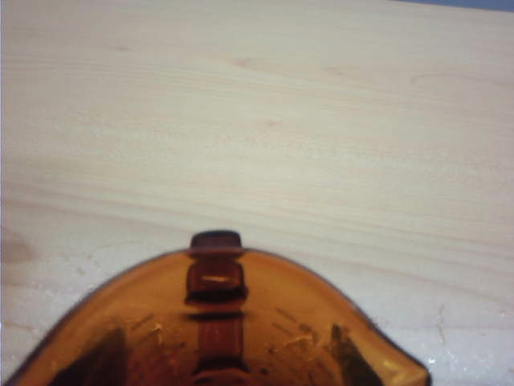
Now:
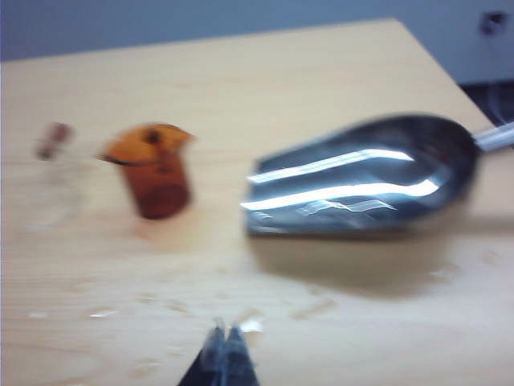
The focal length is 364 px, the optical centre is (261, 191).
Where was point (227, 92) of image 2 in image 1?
[337, 101]
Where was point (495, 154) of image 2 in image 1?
out of view
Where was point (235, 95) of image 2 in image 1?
[356, 112]
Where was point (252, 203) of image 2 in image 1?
out of view
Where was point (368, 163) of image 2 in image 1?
out of view
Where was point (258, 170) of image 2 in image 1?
out of view
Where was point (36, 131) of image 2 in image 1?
out of view
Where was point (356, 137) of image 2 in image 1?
out of view
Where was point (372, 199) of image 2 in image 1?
out of view
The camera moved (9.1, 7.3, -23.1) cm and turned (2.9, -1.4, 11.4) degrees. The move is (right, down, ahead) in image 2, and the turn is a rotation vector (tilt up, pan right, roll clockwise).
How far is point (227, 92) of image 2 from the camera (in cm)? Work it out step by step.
Match in image 1: (337, 101)
Lens distortion: small
Corrected for the turn = (337, 101) rotated by (-2.9, 1.4, -11.4) degrees = (328, 106)
Disparity in x = 328 − 227 = 101 px
Pixels from centre = 328 − 261 = 67 px
Depth = (focal length × move right − pixels from centre × move ahead) ÷ disparity = (364 × 9.1 − 67 × (-23.1)) ÷ 101 = (3312.4 − (-1547.7)) ÷ 101 = 4860.1 ÷ 101 = 48.1 cm
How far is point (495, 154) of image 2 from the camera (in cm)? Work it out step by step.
Match in image 1: out of view, so can't triangulate
Depth ≈ 32.6 cm
